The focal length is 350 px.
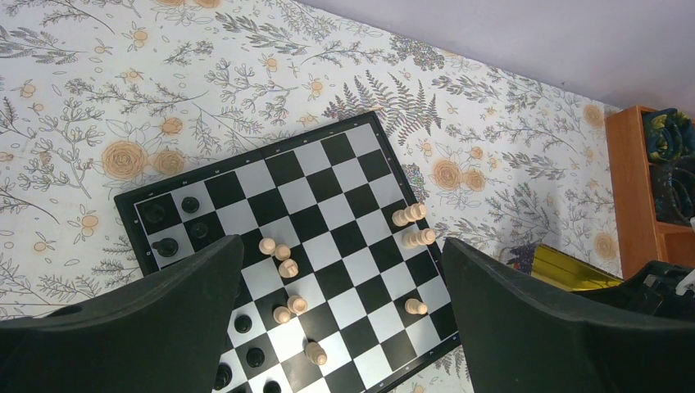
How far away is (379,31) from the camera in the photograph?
462mm

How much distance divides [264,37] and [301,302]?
30.6cm

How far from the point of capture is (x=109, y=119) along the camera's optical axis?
347 millimetres

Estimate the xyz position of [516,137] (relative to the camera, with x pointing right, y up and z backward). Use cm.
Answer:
(23.3, 8.7, -48.9)

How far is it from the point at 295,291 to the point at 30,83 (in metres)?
0.32

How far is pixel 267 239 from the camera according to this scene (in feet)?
1.07

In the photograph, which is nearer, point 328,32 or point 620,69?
point 328,32

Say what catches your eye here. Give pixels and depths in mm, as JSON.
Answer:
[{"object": "board", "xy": [311, 182], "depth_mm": 375}]

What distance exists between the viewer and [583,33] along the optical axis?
43.5 centimetres

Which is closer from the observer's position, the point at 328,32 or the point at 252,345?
the point at 252,345

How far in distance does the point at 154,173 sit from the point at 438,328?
0.34m

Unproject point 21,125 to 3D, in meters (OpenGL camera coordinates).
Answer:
(-0.305, 0.070, -0.324)

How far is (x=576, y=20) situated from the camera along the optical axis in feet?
1.36

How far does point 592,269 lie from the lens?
0.41 meters

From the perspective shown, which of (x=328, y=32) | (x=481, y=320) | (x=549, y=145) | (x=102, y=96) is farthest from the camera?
(x=549, y=145)

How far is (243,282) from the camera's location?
0.33 m

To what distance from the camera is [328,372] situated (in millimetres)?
340

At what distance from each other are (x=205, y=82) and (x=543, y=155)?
0.45 m
